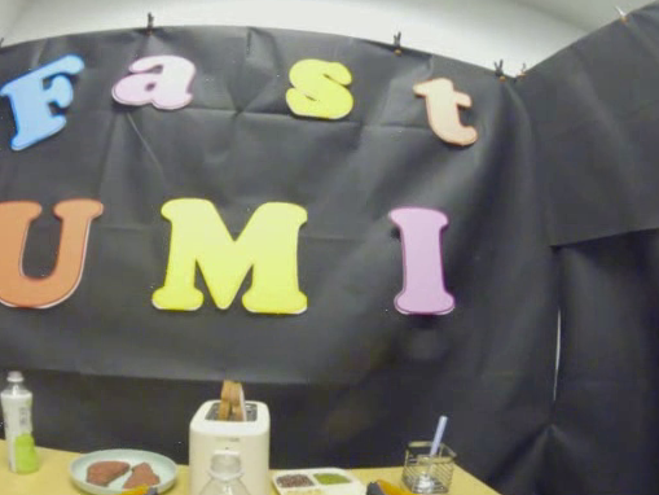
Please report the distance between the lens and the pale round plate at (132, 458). 630 millimeters
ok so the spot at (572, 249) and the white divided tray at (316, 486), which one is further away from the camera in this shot The spot at (572, 249)
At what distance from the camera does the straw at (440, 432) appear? 677 millimeters
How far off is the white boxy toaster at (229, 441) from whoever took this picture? 534 millimeters
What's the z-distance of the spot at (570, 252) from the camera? 1033 millimeters
